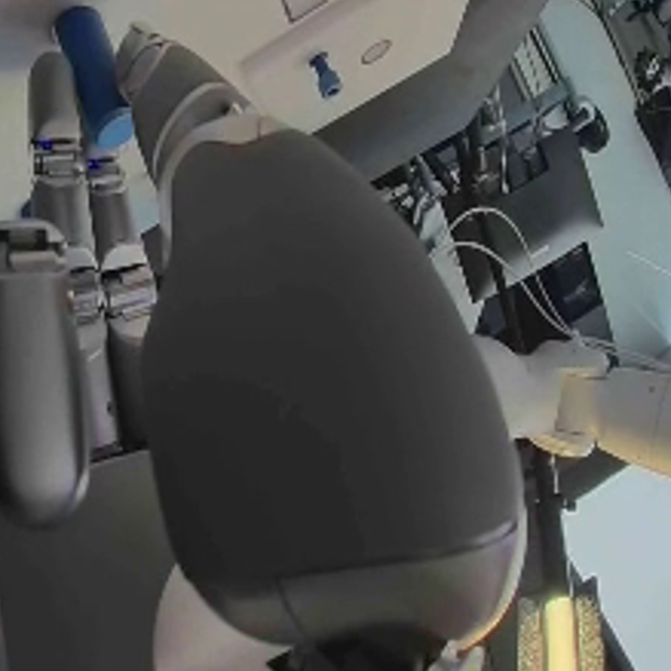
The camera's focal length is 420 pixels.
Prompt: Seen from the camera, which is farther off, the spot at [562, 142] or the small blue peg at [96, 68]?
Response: The spot at [562, 142]

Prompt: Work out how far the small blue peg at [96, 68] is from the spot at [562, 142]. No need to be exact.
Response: 173 centimetres

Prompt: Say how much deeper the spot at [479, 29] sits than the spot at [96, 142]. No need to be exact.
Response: 22 centimetres

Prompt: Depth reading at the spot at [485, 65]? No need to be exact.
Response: 44 centimetres

